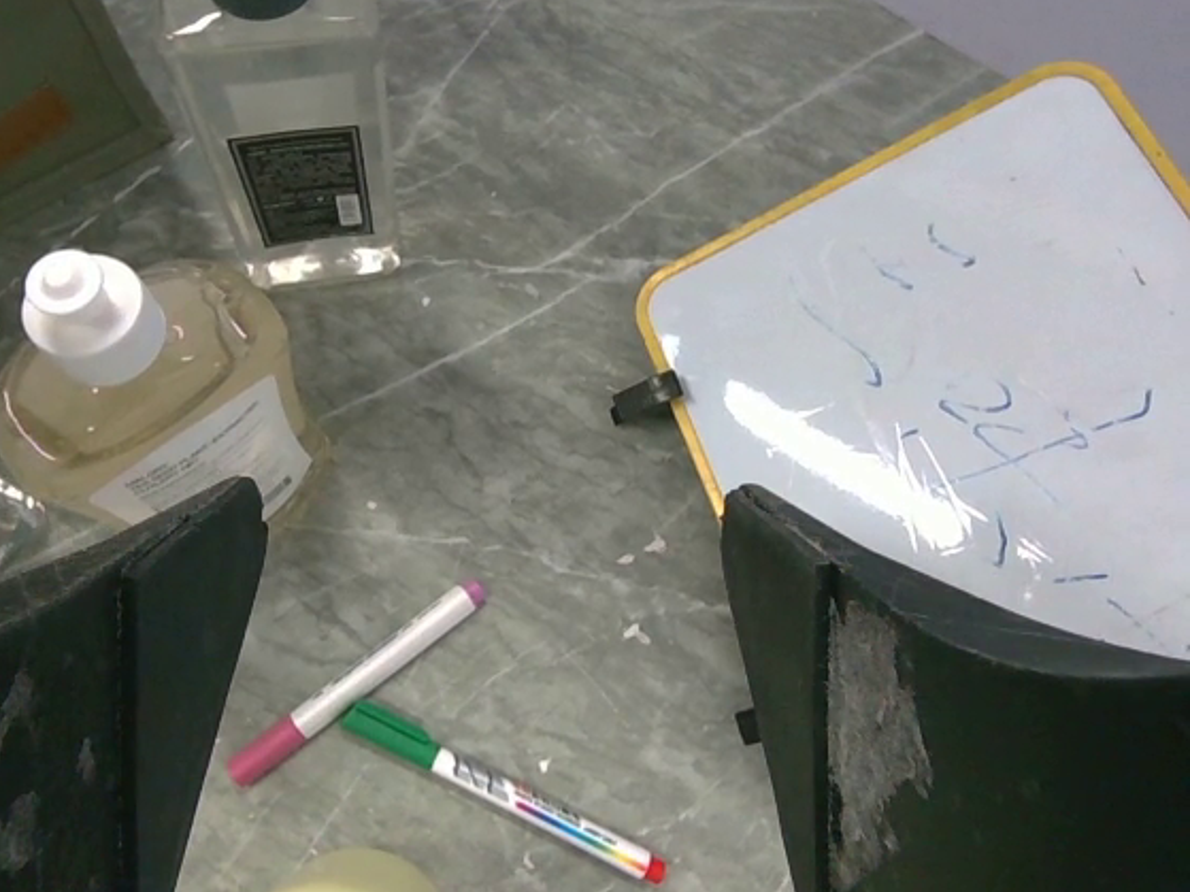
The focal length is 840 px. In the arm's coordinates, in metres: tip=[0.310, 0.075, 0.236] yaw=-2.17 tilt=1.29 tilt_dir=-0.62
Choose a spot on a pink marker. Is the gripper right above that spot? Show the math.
Pink marker: at (463, 599)
Where the gripper would land: (477, 646)
Gap right in the image ~ -0.007 m
Gap up in the image ~ 0.019 m
Image right, in the arm's axes = (cos(yaw), sin(yaw)) = (cos(-2.17), sin(-2.17)) = (-0.564, -0.826)
Image up, in the arm's axes = (-sin(yaw), cos(yaw)) = (0.826, -0.564)
Move = gap right * image right + gap up * image up = -0.007 * (-0.564, -0.826) + 0.019 * (0.826, -0.564) = (0.020, -0.005) m
Goal = tip + move = (0.310, 0.075) + (0.020, -0.005) = (0.330, 0.070) m
Distance to move = sqrt(0.020**2 + (-0.005)**2) = 0.021 m
Lined up (within 0.02 m)? 0.021 >= 0.02, so no
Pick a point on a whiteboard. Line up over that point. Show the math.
Whiteboard: at (937, 350)
Where the gripper would land: (477, 646)
Gap right in the image ~ 0.182 m
Gap up in the image ~ 0.108 m
Image right, in the arm's axes = (cos(yaw), sin(yaw)) = (cos(-2.17), sin(-2.17)) = (-0.564, -0.826)
Image up, in the arm's axes = (-sin(yaw), cos(yaw)) = (0.826, -0.564)
Move = gap right * image right + gap up * image up = 0.182 * (-0.564, -0.826) + 0.108 * (0.826, -0.564) = (-0.013, -0.211) m
Goal = tip + move = (0.310, 0.075) + (-0.013, -0.211) = (0.297, -0.136) m
Distance to move = sqrt((-0.013)**2 + (-0.211)**2) = 0.211 m
Lined up before the move (within 0.02 m)? 0.211 >= 0.02, so no
